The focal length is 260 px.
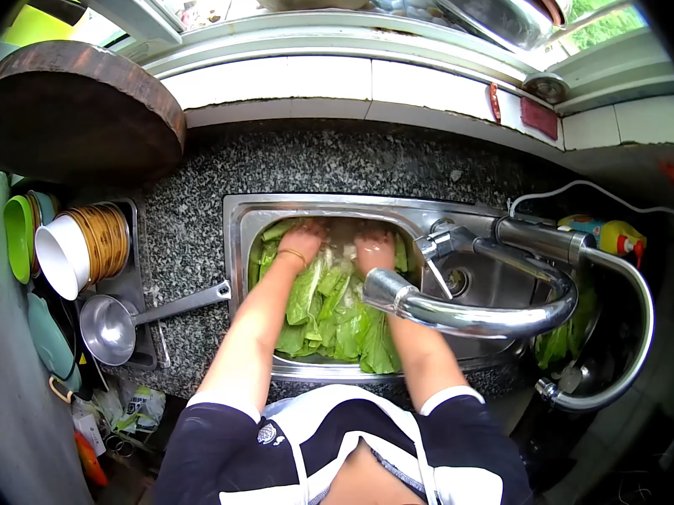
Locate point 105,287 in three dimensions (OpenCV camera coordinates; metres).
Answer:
(-0.572, 0.079, 0.448)

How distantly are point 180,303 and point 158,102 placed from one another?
345mm

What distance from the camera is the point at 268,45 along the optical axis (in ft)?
0.790

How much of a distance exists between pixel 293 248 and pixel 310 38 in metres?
0.381

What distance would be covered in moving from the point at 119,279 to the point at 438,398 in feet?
2.247

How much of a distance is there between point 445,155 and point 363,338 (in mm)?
397

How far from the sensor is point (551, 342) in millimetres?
405

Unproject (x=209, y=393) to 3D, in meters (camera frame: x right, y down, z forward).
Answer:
(-0.144, 0.160, 0.237)

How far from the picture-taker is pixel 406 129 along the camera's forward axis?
14.49 inches

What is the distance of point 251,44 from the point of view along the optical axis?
239 mm

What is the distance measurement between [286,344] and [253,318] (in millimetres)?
197

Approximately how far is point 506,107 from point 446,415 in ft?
1.350

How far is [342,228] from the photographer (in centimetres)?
56.4

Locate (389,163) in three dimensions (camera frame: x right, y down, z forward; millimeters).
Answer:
(90, -152, 418)

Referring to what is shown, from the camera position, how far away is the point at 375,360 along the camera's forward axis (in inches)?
19.29

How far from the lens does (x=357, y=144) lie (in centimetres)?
40.8

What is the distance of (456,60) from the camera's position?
24.1 cm

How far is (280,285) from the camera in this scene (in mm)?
434
